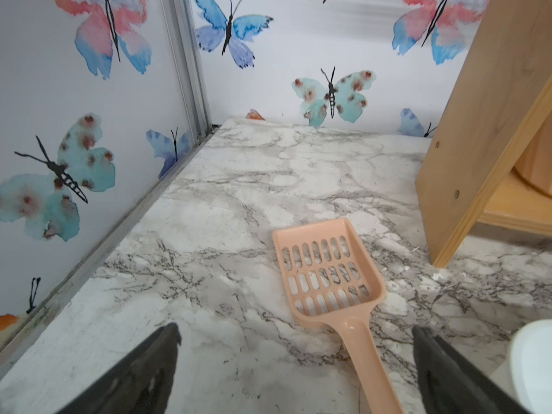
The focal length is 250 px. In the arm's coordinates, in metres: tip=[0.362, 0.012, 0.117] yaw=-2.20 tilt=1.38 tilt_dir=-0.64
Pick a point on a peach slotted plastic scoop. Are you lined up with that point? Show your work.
Peach slotted plastic scoop: at (334, 283)
Going straight down, the gripper lands: below the picture
Error right in the picture ≈ 0.046 m
Error up in the picture ≈ 0.098 m
Picture right, in the arm's axes = (cos(yaw), sin(yaw)) = (cos(-2.20), sin(-2.20)) = (-0.589, -0.808)
Picture up, in the arm's axes = (-sin(yaw), cos(yaw)) = (0.808, -0.589)
Move = error right * picture right + error up * picture up = 0.046 * (-0.589, -0.808) + 0.098 * (0.808, -0.589) = (0.052, -0.095) m
New position = tip + move = (0.362, 0.012) + (0.052, -0.095) = (0.414, -0.083) m
Length of the move = sqrt(0.052^2 + (-0.095)^2) = 0.108 m
Lined up (within 0.02 m)? 0.108 >= 0.02, so no
